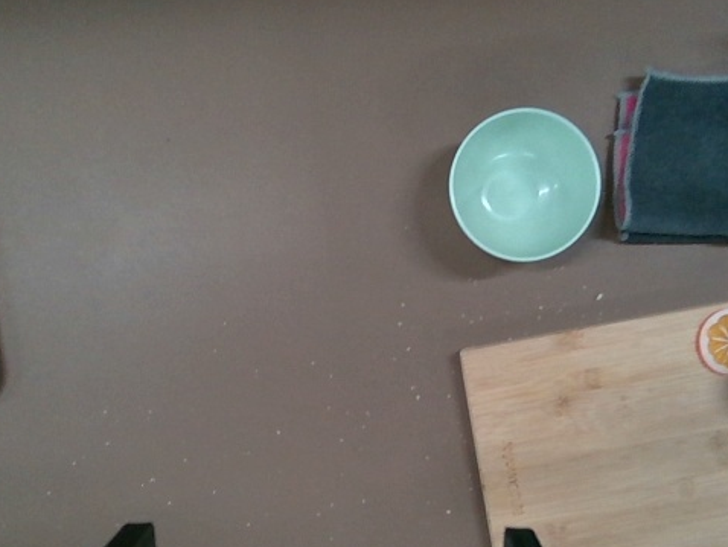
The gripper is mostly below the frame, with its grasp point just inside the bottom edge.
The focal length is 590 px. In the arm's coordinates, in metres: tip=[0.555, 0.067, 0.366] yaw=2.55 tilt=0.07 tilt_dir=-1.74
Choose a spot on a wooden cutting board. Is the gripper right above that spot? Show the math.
Wooden cutting board: pixel (608, 445)
Going straight down, the gripper lands at: (370, 373)
Gap right in the picture: about 0.210 m
Gap up in the picture: about -0.065 m
Picture right, in the arm's axes = (cos(yaw), sin(yaw)) = (cos(2.55), sin(2.55)) = (-0.830, 0.558)
Picture up, in the arm's axes = (-sin(yaw), cos(yaw)) = (-0.558, -0.830)
Move = gap right * picture right + gap up * picture up = 0.210 * (-0.830, 0.558) + (-0.065) * (-0.558, -0.830) = (-0.138, 0.171) m
Target = tip + move = (0.555, 0.067) + (-0.138, 0.171) = (0.417, 0.238) m
Length of the move = sqrt((-0.138)^2 + 0.171^2) = 0.220 m
Lined up (within 0.02 m)? 0.220 >= 0.02, so no
